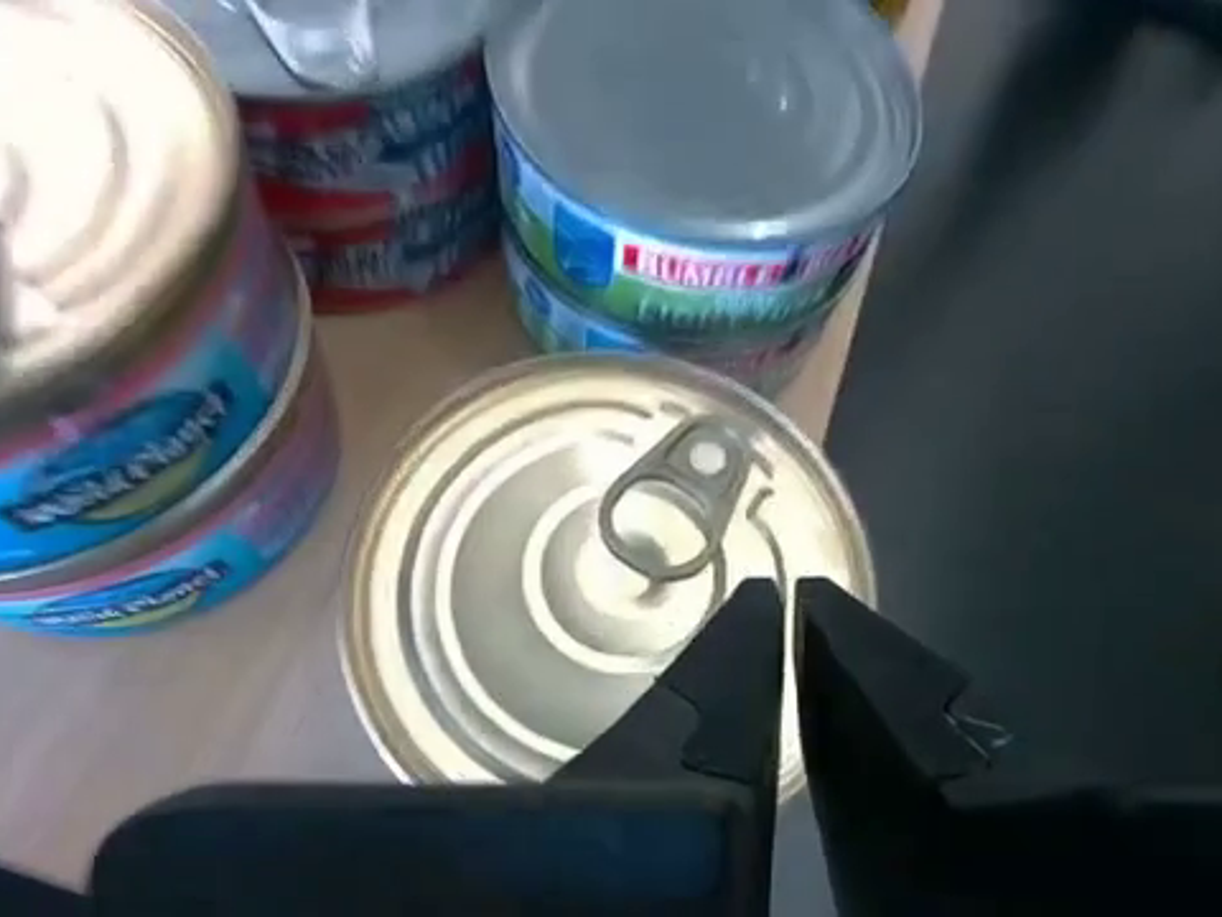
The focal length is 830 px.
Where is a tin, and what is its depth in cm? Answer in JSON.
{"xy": [543, 576], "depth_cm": 14.0}
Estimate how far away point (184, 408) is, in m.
0.113
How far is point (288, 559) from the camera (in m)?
0.166
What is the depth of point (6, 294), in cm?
9.6
